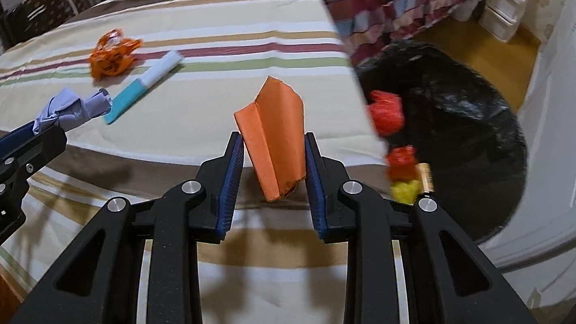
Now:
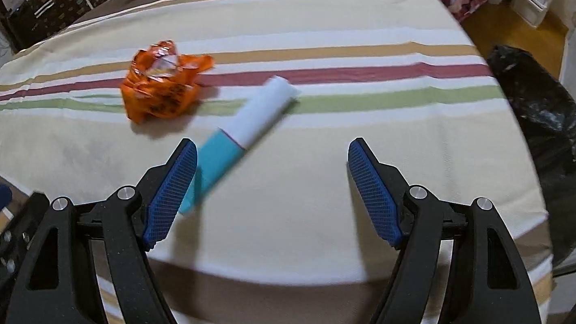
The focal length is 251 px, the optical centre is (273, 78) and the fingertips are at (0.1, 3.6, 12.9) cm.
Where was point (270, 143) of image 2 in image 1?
[161, 87]
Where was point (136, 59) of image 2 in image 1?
[99, 41]
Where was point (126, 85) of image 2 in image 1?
[92, 56]
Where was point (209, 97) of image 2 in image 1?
[139, 65]
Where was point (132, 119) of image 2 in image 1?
[94, 77]
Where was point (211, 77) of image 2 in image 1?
[144, 55]
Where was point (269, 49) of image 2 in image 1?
[183, 38]
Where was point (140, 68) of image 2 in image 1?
[100, 45]
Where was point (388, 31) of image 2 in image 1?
[263, 24]
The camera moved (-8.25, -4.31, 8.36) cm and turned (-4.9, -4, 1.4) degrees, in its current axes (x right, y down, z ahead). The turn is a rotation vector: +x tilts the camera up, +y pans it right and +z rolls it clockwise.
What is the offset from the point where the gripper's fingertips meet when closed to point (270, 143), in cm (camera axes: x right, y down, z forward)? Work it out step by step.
In image 1: (161, 87)
Lens distortion: too large to triangulate
Depth ≈ 13.2 cm
Right of the camera = (x - centre x) × depth / focal length = (270 - 273) × 13.2 / 251 = -0.2 cm
Down from the camera = (y - centre y) × depth / focal length = (143 - 78) × 13.2 / 251 = 3.4 cm
Offset = (right, down, depth) - fingertips = (-0.2, 3.4, 13.2) - (0.1, 3.6, 12.9) = (-0.3, -0.2, 0.3) cm
Between the fingers? yes
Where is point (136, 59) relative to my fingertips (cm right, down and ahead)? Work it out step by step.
In image 1: (99, 41)
Lens distortion: too large to triangulate
Depth ≈ 14.5 cm
Right of the camera ≈ -8.9 cm
Down from the camera ≈ -1.2 cm
Offset = (right, down, depth) - fingertips = (-8.9, -1.2, 14.5) - (0.1, 3.6, 12.9) = (-9.0, -4.8, 1.6) cm
Between the fingers? no
